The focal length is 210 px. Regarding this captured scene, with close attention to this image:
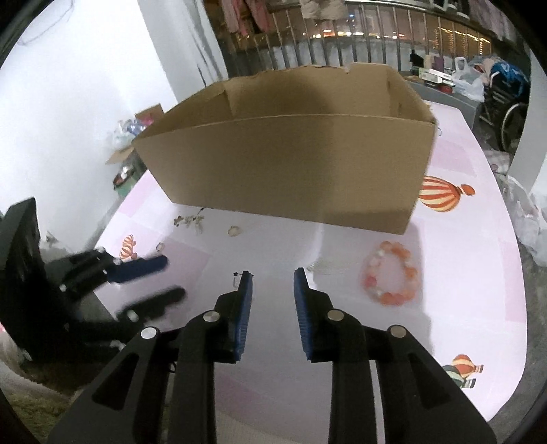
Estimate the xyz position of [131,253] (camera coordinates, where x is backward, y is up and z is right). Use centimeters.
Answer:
(-23.5, -3.7, -18.8)

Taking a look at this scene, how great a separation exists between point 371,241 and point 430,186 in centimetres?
11.1

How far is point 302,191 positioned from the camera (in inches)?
6.57

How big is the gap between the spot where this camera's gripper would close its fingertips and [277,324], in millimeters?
42

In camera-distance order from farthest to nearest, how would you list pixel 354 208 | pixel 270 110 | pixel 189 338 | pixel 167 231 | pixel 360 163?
1. pixel 270 110
2. pixel 167 231
3. pixel 354 208
4. pixel 360 163
5. pixel 189 338

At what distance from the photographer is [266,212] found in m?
0.212

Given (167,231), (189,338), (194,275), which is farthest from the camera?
(167,231)

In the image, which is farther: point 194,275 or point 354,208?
point 194,275

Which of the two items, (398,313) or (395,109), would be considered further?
(395,109)

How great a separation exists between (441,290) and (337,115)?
0.500 feet

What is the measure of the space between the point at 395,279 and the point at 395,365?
108 millimetres

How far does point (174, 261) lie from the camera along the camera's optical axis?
20.9 centimetres

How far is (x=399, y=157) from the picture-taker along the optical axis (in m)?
0.108

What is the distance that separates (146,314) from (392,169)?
196 mm

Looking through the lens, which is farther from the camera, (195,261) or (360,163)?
(195,261)

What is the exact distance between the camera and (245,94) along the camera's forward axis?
1.024 feet

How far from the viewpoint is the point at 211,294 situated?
0.572 feet

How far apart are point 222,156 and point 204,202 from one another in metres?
0.089

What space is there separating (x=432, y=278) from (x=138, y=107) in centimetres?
170.0

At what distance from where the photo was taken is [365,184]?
5.37 inches

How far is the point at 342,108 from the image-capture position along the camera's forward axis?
0.277 m

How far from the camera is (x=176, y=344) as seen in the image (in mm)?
63

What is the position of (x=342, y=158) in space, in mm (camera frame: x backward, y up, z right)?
(-127, 44, 46)

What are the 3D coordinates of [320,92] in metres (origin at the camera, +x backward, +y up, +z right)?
(-0.268, 0.205, 0.076)

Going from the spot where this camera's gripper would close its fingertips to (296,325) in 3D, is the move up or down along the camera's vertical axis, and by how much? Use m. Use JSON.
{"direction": "down", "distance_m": 0.037}

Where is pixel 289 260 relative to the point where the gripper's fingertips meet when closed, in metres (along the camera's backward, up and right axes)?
(-0.049, 0.007, 0.015)

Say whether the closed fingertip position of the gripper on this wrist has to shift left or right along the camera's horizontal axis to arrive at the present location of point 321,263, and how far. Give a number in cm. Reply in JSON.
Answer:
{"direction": "right", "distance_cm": 4.0}
